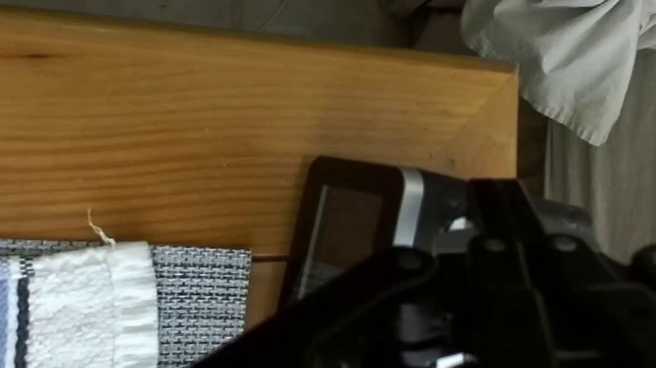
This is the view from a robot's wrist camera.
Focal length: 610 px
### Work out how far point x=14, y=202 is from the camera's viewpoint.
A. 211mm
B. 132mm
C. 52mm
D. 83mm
A

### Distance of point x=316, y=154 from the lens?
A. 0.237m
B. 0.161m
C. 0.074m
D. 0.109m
A

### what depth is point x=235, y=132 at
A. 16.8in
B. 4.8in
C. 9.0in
C

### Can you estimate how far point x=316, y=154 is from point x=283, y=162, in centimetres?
1.3cm

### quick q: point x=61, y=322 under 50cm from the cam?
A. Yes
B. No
A

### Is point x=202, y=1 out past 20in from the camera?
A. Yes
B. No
A

